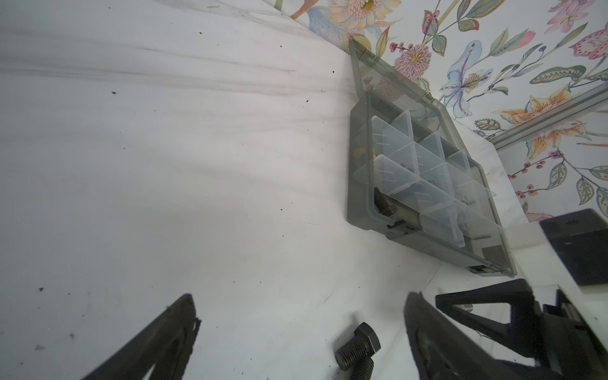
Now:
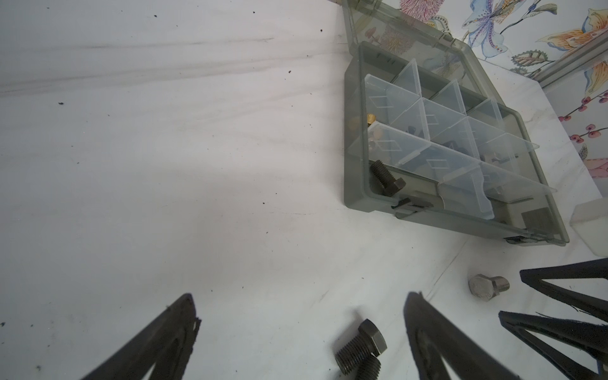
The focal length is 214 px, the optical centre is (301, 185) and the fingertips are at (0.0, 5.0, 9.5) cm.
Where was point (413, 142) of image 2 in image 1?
[407, 176]
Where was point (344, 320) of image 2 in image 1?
[344, 322]
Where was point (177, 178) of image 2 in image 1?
[210, 176]
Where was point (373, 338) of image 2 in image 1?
[370, 338]
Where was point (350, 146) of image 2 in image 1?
[354, 171]
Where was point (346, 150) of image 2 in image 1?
[350, 175]
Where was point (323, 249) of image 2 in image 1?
[328, 257]
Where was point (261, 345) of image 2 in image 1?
[273, 337]
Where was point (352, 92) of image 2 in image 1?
[359, 128]
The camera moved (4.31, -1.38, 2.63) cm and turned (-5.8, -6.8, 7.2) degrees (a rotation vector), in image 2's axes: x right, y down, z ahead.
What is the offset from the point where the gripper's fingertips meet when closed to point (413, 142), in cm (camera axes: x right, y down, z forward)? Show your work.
Match in image 1: (407, 176)
Lens distortion: small
With the camera's turn undone = (407, 176) rotated by (5.8, 6.8, -7.2) degrees = (439, 137)
Shift in x = 439 - 413 = 26 px
Pixels from centre = 439 - 301 = 138 px
Depth = (focal length * move right - pixels from centre * move ahead) / shift = (214 * 4.31 - 138 * 2.63) / 26 = (922.34 - 362.94) / 26 = 559.4 / 26 = 21.5 cm
Right of the camera: about 11.3 cm
Down from the camera: about -4.1 cm
Offset = (right, down, depth) - fingertips = (11.3, -4.1, 21.5) - (0.0, 5.0, 9.5) = (11.3, -9.1, 12.0) cm
Between the fingers? no
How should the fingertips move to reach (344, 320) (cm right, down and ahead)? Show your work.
Match in image 1: (344, 322)
Lens distortion: small
With the camera's turn undone = (344, 322) rotated by (5.8, 6.8, -7.2) degrees = (383, 290)
Shift in x = 383 - 344 = 39 px
Pixels from centre = 383 - 301 = 82 px
Depth = (focal length * move right - pixels from centre * move ahead) / shift = (214 * 4.31 - 82 * 2.63) / 39 = (922.34 - 215.66) / 39 = 706.68 / 39 = 18.1 cm
Right of the camera: about 3.7 cm
Down from the camera: about 10.7 cm
Offset = (right, down, depth) - fingertips = (3.7, 10.7, 18.1) - (0.0, 5.0, 9.5) = (3.7, 5.7, 8.6) cm
Between the fingers? no
